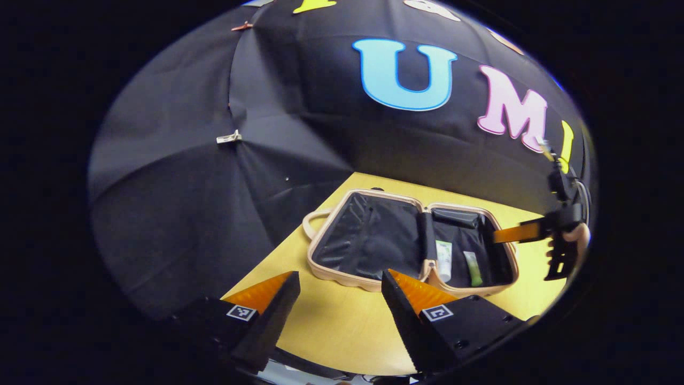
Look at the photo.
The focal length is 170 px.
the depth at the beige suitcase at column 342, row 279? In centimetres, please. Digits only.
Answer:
28.5
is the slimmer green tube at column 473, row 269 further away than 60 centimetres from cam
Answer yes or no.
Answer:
no
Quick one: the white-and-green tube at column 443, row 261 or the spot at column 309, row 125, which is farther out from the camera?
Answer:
spot at column 309, row 125
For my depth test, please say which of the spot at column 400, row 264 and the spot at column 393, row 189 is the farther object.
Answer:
spot at column 393, row 189
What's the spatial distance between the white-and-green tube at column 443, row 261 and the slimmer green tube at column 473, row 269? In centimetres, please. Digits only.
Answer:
9.1
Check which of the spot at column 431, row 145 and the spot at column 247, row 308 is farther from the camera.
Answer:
spot at column 431, row 145
